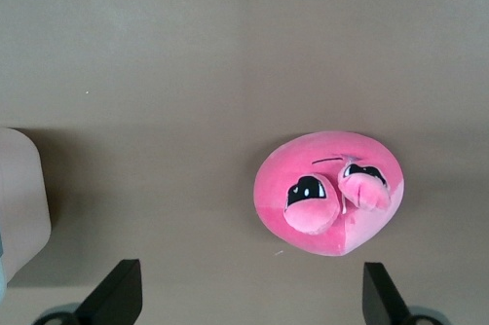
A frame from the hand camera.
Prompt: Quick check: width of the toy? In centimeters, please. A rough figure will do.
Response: 17

